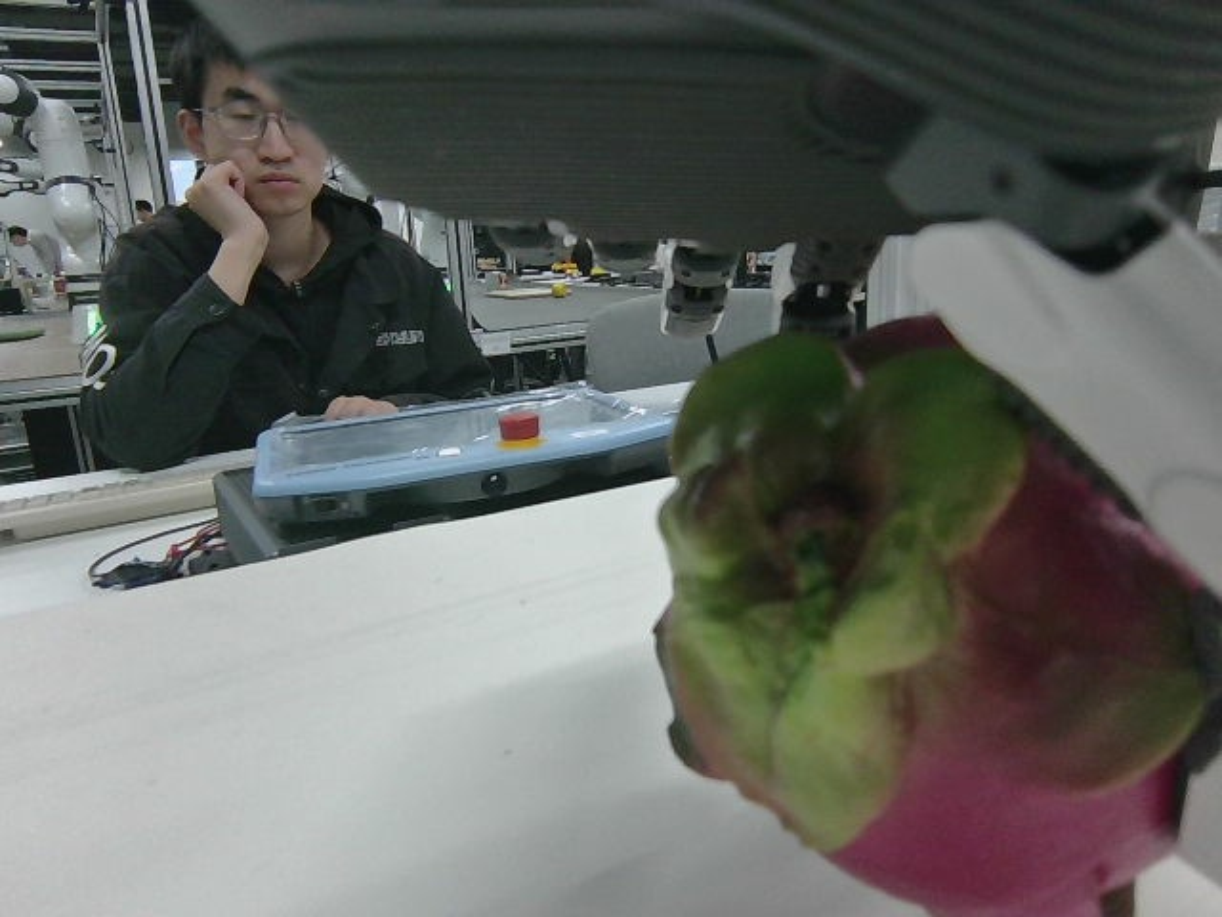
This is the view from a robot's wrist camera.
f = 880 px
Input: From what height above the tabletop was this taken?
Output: 0.163 meters
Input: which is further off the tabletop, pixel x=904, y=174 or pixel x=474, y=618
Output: pixel x=904, y=174
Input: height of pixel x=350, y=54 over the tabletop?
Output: 0.178 meters
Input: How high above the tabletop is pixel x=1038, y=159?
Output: 0.166 meters
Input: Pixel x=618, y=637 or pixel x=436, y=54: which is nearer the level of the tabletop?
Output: pixel x=618, y=637
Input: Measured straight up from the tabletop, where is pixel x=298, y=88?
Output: 0.176 meters
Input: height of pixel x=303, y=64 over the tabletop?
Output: 0.178 meters
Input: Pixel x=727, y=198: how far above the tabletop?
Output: 0.165 meters
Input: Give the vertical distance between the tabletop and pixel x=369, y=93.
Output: 0.175 meters
